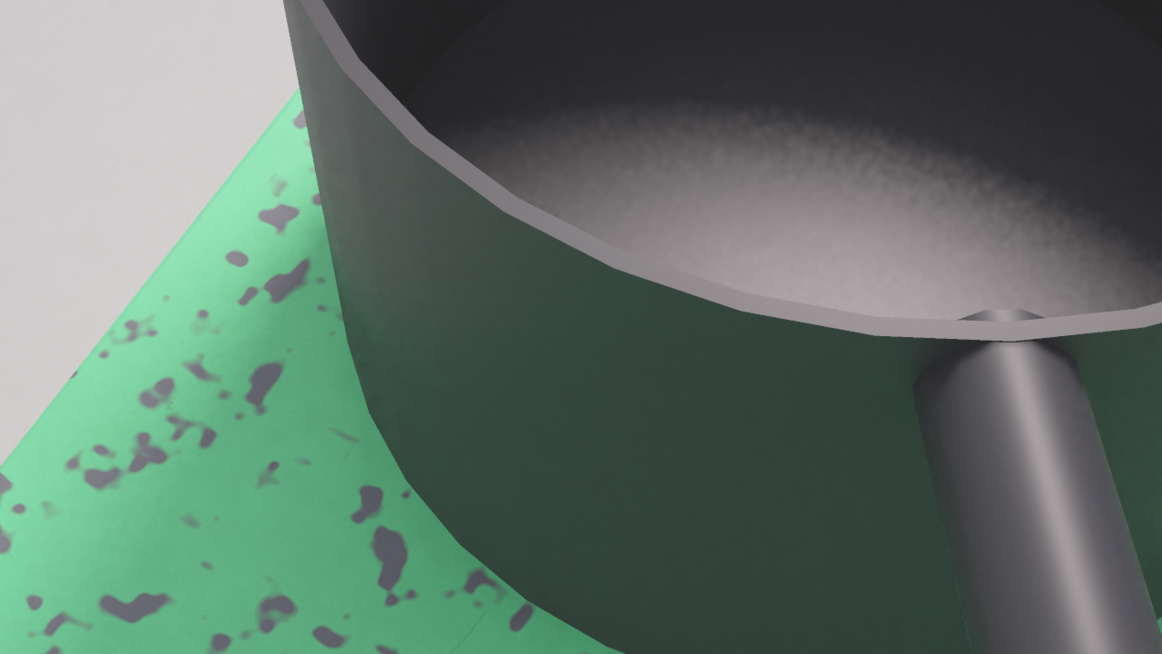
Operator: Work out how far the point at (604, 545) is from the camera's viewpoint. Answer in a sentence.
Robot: It's 33.3cm away.
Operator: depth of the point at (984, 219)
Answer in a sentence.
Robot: Its depth is about 41.6cm.
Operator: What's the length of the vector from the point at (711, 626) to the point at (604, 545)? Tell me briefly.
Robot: Looks like 2.4cm.
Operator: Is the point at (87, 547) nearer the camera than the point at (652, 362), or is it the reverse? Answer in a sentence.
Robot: The point at (652, 362) is closer to the camera.
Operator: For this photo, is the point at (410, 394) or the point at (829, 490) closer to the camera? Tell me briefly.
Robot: The point at (829, 490).
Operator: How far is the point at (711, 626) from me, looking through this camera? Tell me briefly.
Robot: Somewhere near 34.2cm.
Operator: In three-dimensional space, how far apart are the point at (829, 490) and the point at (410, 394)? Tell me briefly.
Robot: Close to 8.4cm.
